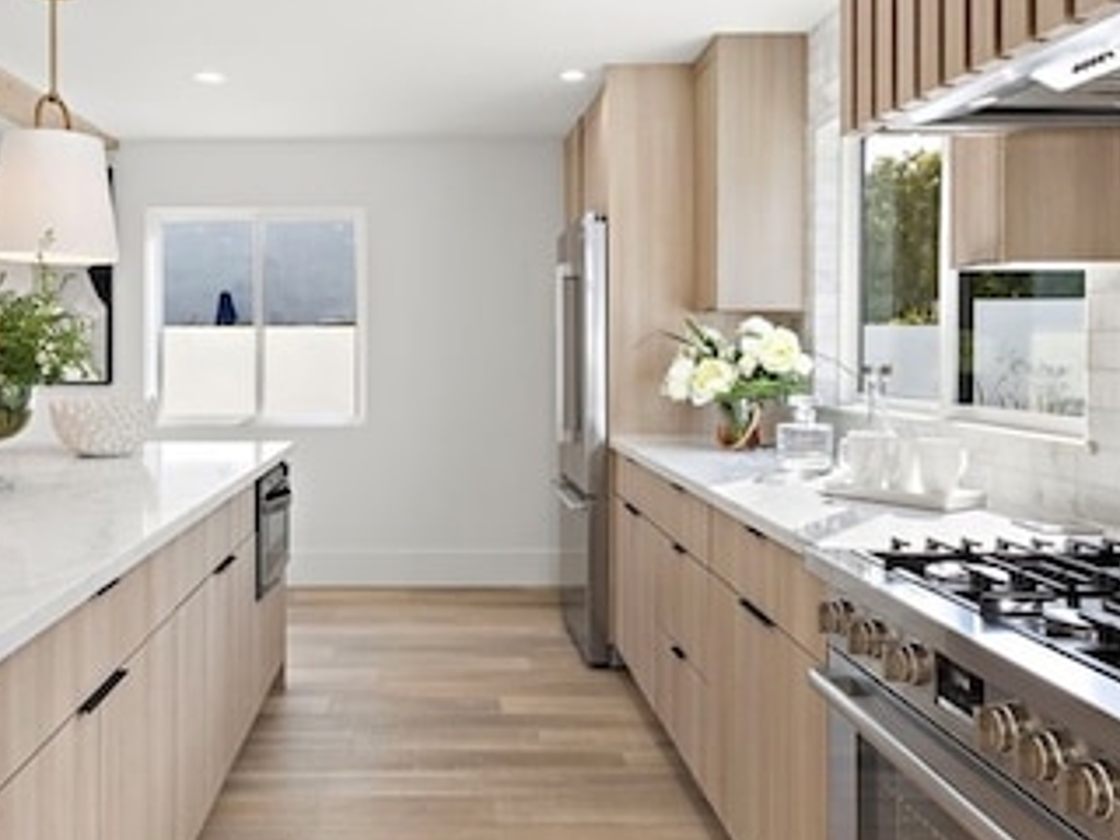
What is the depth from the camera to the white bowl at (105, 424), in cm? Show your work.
Edge pixels: (48, 421), (152, 421)
Physical size parallel to the image plane ≈ 32.2 cm
Apparent size = 152 - 48 = 104 px
Focal length ≈ 1130 px
Depth = focal length × physical size / apparent size = 1130 × 32.2 / 104 = 349.9 cm
